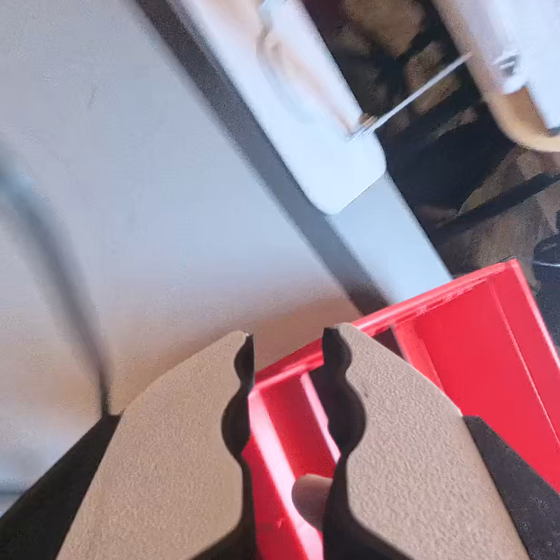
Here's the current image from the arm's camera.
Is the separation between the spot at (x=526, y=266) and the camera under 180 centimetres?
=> no
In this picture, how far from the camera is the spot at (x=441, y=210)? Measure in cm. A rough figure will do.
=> 224 centimetres
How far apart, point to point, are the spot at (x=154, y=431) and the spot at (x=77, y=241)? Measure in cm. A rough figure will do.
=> 18 centimetres
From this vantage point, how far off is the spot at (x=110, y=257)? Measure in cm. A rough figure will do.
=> 25 centimetres
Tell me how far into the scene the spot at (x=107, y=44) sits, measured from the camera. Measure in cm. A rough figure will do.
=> 32 centimetres
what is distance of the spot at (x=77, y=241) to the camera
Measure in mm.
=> 244 millimetres
